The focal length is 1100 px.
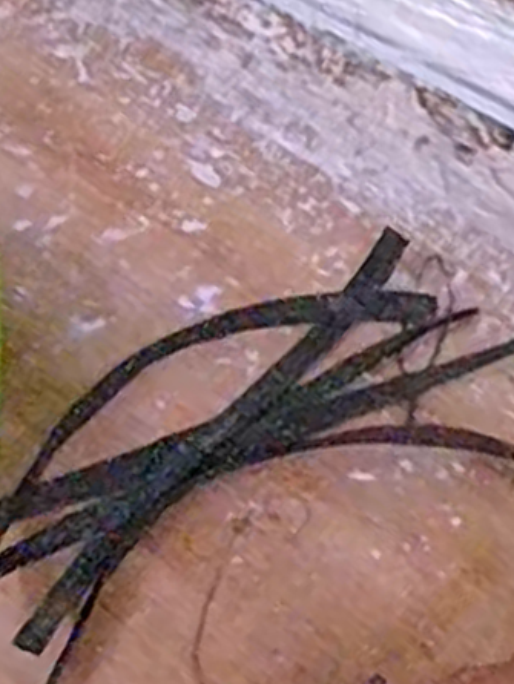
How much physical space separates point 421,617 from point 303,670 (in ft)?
0.20

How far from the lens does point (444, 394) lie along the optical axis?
1.887 ft

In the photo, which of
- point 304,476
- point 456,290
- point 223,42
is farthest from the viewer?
point 223,42

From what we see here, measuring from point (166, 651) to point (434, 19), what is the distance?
44.1cm

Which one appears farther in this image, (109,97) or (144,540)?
(109,97)

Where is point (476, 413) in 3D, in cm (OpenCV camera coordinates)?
(11.2, 3.7, 57.0)

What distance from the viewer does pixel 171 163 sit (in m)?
0.69

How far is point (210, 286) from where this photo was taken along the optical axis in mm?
618

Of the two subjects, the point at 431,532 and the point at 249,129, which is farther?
the point at 249,129

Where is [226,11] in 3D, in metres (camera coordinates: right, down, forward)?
(-0.022, -0.233, 0.783)

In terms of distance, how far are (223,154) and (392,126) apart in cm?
11.0

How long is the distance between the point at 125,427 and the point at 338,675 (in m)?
0.16

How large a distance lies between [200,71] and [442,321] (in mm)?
269

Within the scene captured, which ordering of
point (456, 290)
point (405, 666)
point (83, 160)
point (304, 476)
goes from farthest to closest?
point (83, 160), point (456, 290), point (304, 476), point (405, 666)

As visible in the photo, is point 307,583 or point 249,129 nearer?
point 307,583

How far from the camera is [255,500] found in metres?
0.53

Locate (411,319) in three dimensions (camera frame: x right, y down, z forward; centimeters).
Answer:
(8.4, -1.2, 60.1)

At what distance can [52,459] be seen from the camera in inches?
20.83

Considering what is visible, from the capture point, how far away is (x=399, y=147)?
70.0 cm

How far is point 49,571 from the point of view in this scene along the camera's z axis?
0.48m

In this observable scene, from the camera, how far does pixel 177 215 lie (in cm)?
65.6

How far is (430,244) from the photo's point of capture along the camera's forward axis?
65.2 centimetres

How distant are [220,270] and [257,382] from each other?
0.08 metres
